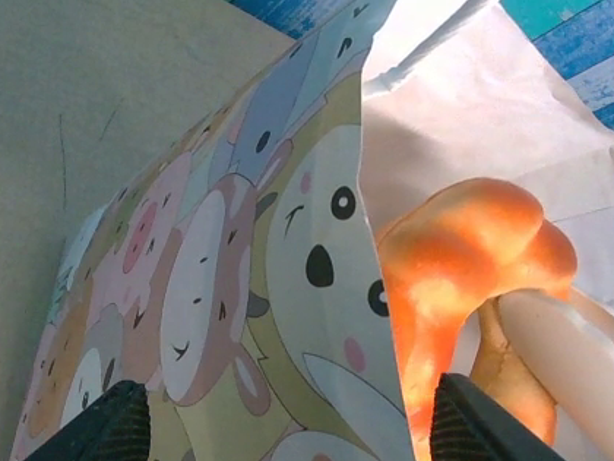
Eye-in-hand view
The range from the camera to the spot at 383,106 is 20.2 cm.
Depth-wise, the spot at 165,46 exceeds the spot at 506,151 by 21.0 cm.
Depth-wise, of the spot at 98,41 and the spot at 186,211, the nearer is the spot at 186,211.
